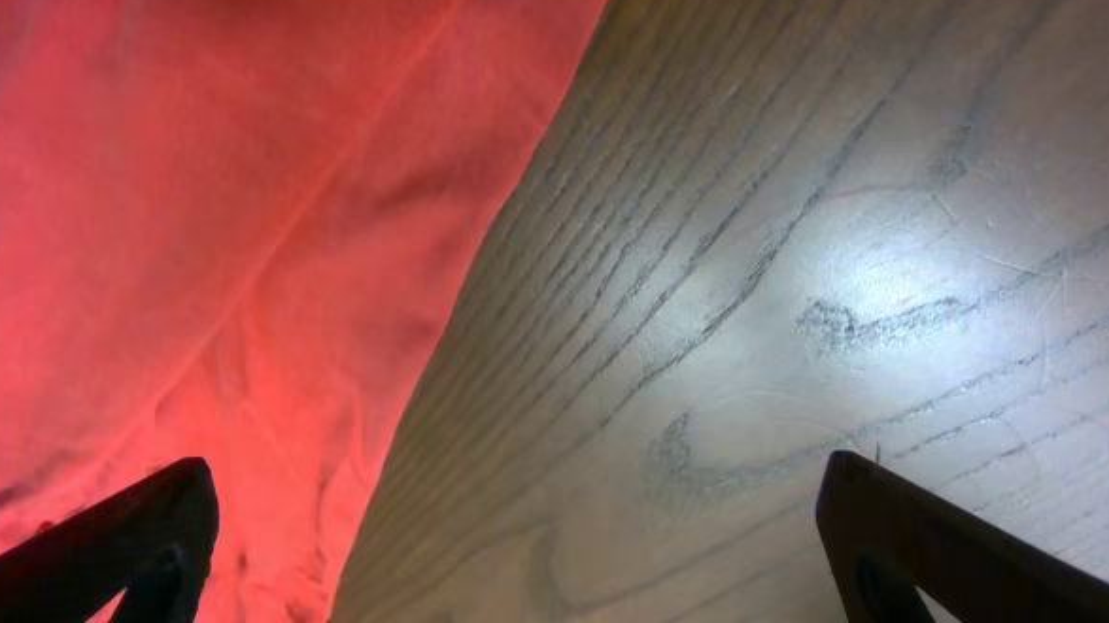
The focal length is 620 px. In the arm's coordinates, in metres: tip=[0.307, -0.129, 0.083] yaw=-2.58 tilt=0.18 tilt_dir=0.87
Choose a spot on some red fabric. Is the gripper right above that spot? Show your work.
Red fabric: pixel (229, 121)
Going straight down, the gripper lands at: (571, 250)
Gap right in the picture ≈ -0.100 m
Gap up in the picture ≈ 0.034 m
Picture right, in the arm's axes = (cos(yaw), sin(yaw)) = (cos(-2.58), sin(-2.58)) = (-0.846, -0.533)
Picture up, in the arm's axes = (-sin(yaw), cos(yaw)) = (0.533, -0.846)
Move = gap right * picture right + gap up * picture up = -0.100 * (-0.846, -0.533) + 0.034 * (0.533, -0.846) = (0.103, 0.025) m
Target = tip + move = (0.307, -0.129) + (0.103, 0.025) = (0.410, -0.104) m
Length of the move = sqrt(0.103^2 + 0.025^2) = 0.106 m
Lined up (within 0.02 m)? 0.106 >= 0.02, so no
